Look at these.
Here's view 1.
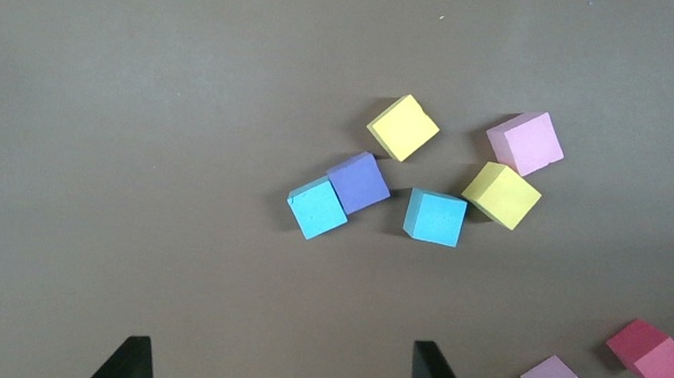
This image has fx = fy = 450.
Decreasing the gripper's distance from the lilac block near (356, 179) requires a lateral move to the right.
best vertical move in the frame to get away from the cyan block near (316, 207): down
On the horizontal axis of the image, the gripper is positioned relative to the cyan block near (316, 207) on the left.
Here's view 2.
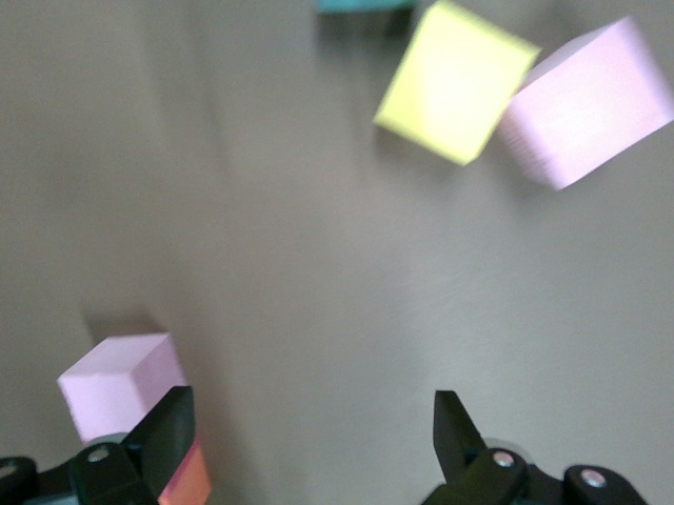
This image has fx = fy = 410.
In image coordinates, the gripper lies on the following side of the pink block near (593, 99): left.
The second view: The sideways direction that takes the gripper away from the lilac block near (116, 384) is right.
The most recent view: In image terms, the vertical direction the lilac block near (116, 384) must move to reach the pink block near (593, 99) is up.
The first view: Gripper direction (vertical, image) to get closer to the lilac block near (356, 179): up.
